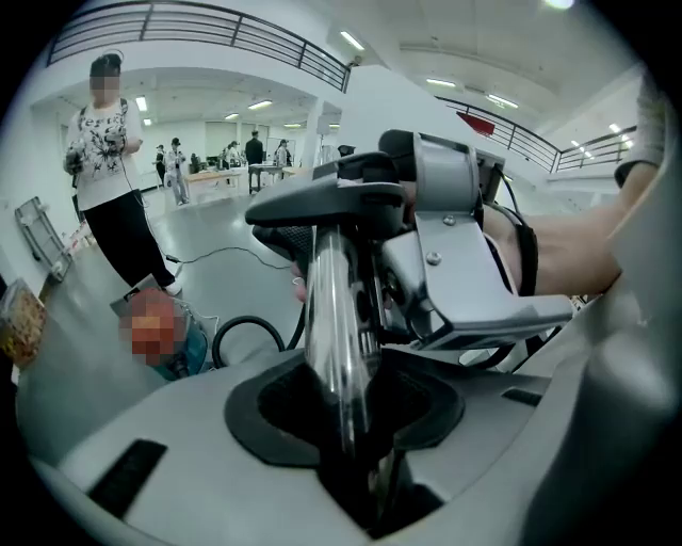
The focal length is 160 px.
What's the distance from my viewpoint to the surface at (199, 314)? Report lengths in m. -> Approximately 0.856m
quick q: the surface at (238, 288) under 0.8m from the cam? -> No
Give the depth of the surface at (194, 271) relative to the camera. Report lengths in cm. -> Approximately 111.8cm
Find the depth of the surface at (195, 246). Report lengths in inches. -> Approximately 53.7in
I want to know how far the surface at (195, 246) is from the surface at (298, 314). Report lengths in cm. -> Approximately 140.5cm
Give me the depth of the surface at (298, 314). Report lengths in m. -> Approximately 1.064m
